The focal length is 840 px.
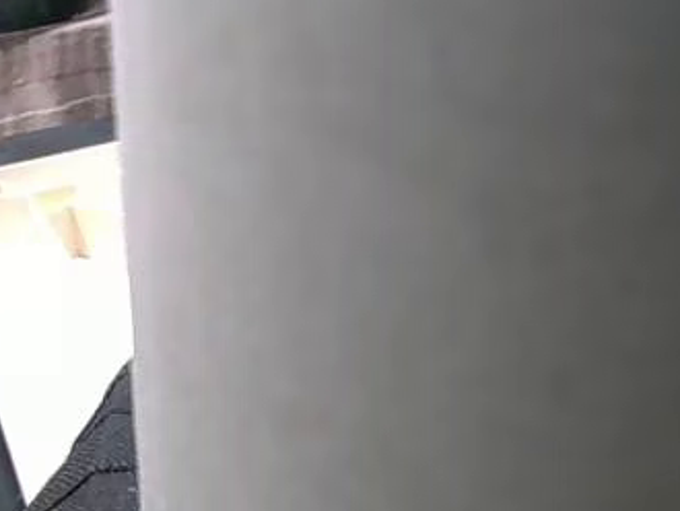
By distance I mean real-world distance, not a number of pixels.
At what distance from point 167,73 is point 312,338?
1.6cm

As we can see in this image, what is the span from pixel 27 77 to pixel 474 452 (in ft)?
3.702

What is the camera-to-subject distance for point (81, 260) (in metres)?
0.423

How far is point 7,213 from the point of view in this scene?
0.449 metres

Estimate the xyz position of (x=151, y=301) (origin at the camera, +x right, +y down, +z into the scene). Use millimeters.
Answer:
(-12, 3, 50)

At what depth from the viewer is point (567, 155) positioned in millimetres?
40

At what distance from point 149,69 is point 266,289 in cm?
1.4

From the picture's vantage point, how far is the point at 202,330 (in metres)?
0.048

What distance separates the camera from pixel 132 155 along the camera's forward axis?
4.7cm

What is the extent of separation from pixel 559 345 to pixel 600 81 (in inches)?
0.53

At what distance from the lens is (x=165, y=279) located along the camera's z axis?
4.8 centimetres

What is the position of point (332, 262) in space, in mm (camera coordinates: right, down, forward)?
(0, 0, 43)

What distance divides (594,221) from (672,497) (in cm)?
1.8

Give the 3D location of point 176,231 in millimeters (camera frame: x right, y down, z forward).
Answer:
(-9, -1, 46)

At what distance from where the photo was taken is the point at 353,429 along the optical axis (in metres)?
0.047

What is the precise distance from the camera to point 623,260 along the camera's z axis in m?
0.042

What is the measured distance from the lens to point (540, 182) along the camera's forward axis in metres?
0.040
